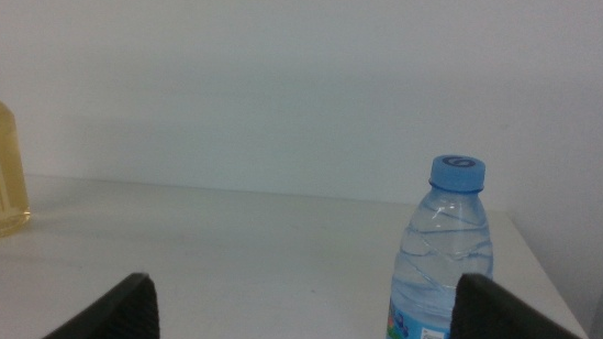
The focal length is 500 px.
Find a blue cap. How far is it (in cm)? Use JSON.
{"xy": [456, 171], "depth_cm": 30.3}
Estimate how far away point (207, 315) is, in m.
0.420
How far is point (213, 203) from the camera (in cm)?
63.2
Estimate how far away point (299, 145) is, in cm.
64.7
